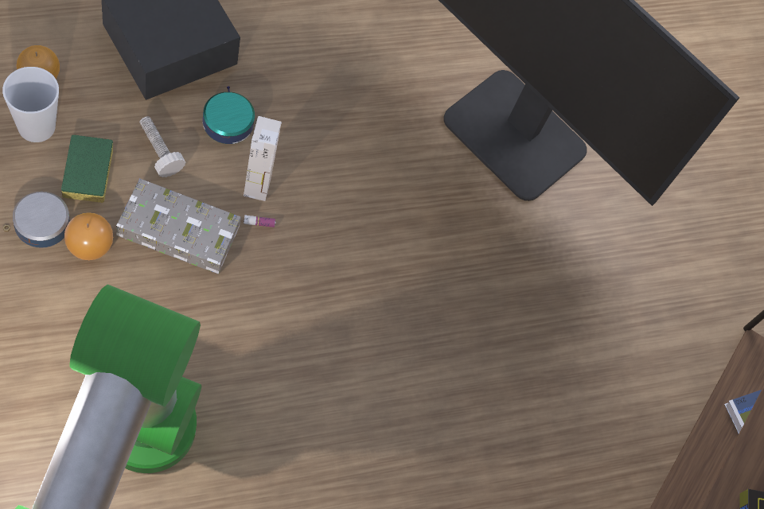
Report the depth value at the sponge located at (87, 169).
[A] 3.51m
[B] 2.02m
[B] 2.02m
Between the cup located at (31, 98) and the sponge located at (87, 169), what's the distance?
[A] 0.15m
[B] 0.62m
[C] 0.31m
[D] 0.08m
[A] 0.15m
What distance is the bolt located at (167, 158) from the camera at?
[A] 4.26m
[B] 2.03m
[B] 2.03m
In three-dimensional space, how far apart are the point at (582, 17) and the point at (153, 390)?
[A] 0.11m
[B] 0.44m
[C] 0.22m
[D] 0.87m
[D] 0.87m
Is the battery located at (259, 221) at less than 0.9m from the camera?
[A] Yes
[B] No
[B] No
